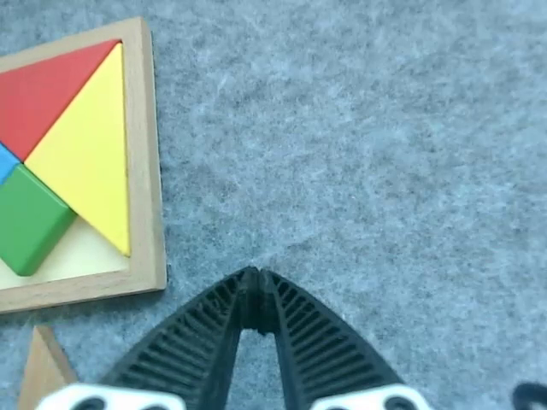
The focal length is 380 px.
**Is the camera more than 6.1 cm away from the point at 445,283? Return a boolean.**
True

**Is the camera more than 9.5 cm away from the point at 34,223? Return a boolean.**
True

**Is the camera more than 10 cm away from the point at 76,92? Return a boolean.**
True

